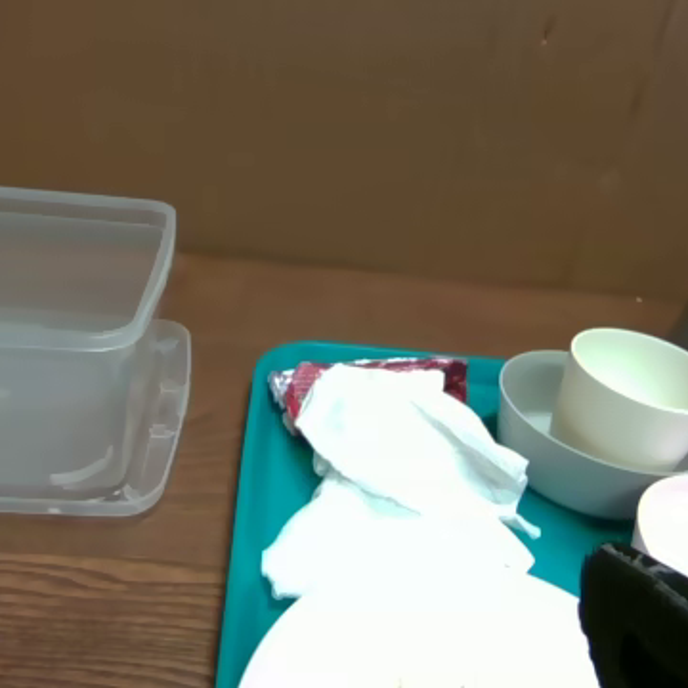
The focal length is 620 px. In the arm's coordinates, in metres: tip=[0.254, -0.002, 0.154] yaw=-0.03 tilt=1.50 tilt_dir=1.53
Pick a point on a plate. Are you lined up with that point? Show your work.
Plate: at (402, 652)
Going straight down, the gripper lands: below the image
Gap right in the image ≈ 0.067 m
Gap up in the image ≈ 0.094 m
Image right, in the arm's axes = (cos(yaw), sin(yaw)) = (cos(-0.03), sin(-0.03)) = (1.000, -0.030)
Image up, in the arm's axes = (-sin(yaw), cos(yaw)) = (0.030, 1.000)
Move = gap right × image right + gap up × image up = 0.067 × (1.000, -0.030) + 0.094 × (0.030, 1.000) = (0.070, 0.092) m
New position = tip + move = (0.254, -0.002) + (0.070, 0.092) = (0.324, 0.090) m
Distance to move = √(0.070² + 0.092²) = 0.116 m
Lined up (within 0.02 m)? 0.116 ≥ 0.02, so no
